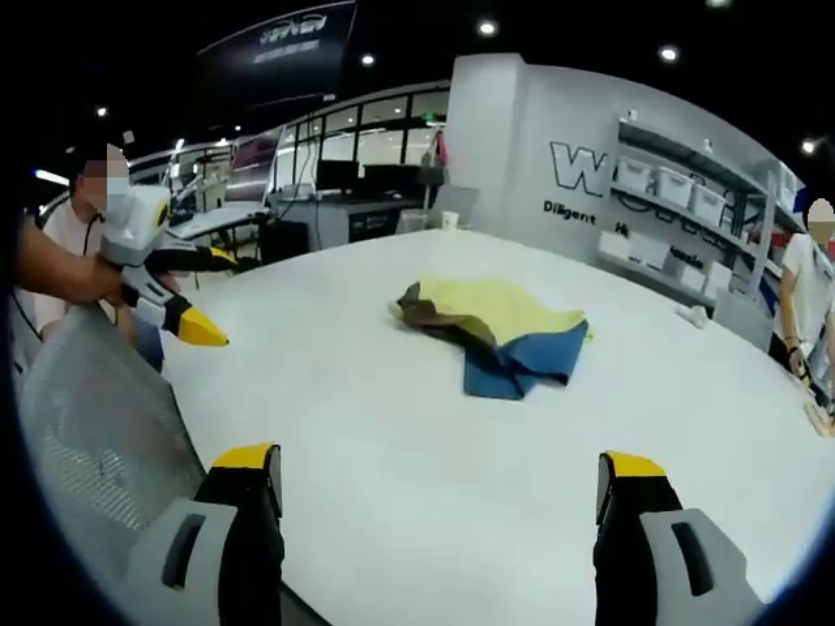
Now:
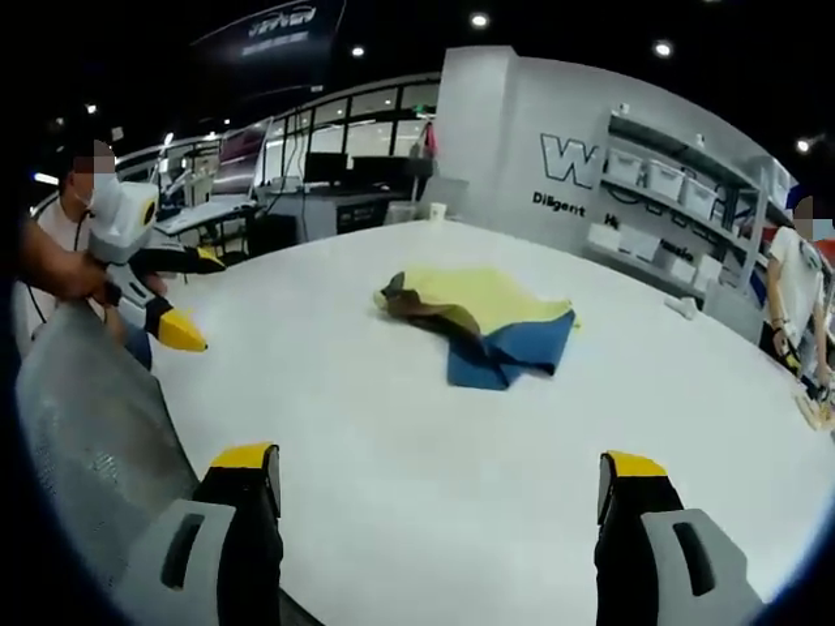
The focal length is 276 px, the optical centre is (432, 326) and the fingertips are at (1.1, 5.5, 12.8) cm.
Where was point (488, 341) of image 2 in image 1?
[503, 352]
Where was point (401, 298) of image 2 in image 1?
[416, 307]
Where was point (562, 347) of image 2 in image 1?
[576, 358]
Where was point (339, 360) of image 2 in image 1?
[356, 369]
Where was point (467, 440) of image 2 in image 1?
[482, 448]
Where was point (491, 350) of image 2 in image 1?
[506, 360]
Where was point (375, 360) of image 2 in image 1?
[391, 369]
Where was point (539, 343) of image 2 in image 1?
[553, 354]
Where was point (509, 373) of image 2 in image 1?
[523, 383]
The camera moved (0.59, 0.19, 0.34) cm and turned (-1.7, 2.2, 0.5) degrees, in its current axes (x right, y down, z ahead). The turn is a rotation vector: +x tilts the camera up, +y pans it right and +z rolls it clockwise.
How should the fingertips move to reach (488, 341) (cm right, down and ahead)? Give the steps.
Same point in image 1: (503, 352)
Lens distortion: small
Corrected for the turn = (503, 352) rotated by (1.7, -2.2, -0.5) degrees = (492, 343)
Disparity in x = 492 - 488 = 4 px, too small to triangulate
Depth ≈ 31.7 cm
Right of the camera = (x - centre x) × depth / focal length = (488 - 432) × 31.7 / 276 = 6.4 cm
Down from the camera = (y - centre y) × depth / focal length = (341 - 326) × 31.7 / 276 = 1.7 cm
Offset = (right, down, depth) - fingertips = (6.4, 1.7, 31.7) - (1.1, 5.5, 12.8) = (5.3, -3.8, 18.9) cm
Between the fingers? no
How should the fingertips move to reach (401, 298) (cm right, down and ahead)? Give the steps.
Same point in image 1: (416, 307)
Lens distortion: small
Corrected for the turn = (416, 307) rotated by (1.7, -2.2, -0.5) degrees = (405, 299)
Disparity in x = 405 - 401 = 4 px, too small to triangulate
Depth ≈ 36.9 cm
Right of the camera ≈ -4.3 cm
Down from the camera ≈ -3.9 cm
Offset = (right, down, depth) - fingertips = (-4.3, -3.9, 36.9) - (1.1, 5.5, 12.8) = (-5.4, -9.4, 24.1) cm
Between the fingers? no
